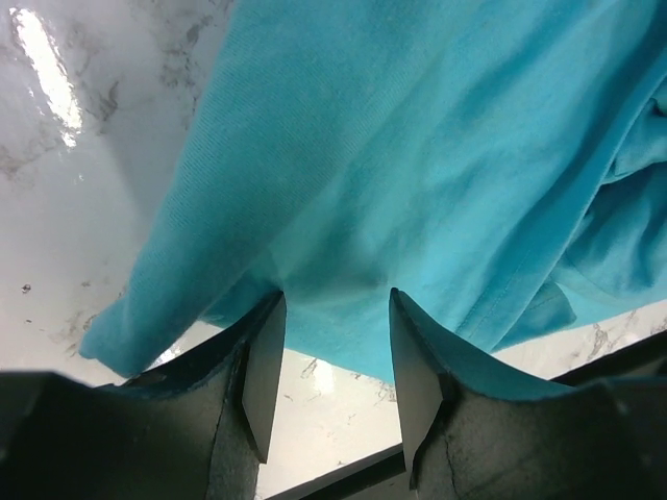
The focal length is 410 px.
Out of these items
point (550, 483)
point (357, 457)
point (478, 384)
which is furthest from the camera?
point (357, 457)

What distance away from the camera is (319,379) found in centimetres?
19.1

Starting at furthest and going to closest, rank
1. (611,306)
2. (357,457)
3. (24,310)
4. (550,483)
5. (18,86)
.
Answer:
(357,457) > (611,306) > (24,310) > (18,86) > (550,483)

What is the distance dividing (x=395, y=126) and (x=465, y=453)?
0.093 m

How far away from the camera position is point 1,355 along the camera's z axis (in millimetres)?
128

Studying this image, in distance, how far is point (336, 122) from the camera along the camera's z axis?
0.088 meters

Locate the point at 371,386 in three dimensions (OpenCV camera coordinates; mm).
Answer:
(17, 70, 210)

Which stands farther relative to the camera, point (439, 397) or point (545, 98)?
point (545, 98)

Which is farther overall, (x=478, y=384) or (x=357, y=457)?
(x=357, y=457)

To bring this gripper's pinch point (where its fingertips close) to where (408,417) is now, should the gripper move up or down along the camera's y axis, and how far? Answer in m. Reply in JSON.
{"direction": "down", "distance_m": 0.026}

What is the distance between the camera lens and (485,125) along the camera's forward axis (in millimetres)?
138

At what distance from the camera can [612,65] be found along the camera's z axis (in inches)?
5.75

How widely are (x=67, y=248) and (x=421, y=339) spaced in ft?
0.342

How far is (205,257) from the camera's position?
0.307 feet

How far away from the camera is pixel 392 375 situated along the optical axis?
0.646 ft

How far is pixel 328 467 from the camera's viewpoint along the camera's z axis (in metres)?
0.235

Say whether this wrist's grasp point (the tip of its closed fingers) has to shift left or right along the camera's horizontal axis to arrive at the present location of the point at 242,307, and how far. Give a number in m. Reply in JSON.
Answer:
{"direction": "left", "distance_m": 0.032}

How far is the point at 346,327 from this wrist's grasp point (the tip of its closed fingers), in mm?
23

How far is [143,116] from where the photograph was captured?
0.357 ft

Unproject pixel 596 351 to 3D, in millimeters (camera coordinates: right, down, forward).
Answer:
(185, 72, 291)

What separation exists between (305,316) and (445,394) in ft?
0.297

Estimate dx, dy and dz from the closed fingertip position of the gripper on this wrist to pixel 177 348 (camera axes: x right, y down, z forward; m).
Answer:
(-0.058, 0.017, 0.002)

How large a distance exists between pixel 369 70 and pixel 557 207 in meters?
0.114

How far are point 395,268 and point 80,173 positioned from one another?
109 millimetres

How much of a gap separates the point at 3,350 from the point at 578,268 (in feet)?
0.700

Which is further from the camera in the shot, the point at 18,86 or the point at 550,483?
the point at 18,86

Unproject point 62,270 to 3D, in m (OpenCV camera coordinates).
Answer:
(-0.083, 0.006, 0.121)
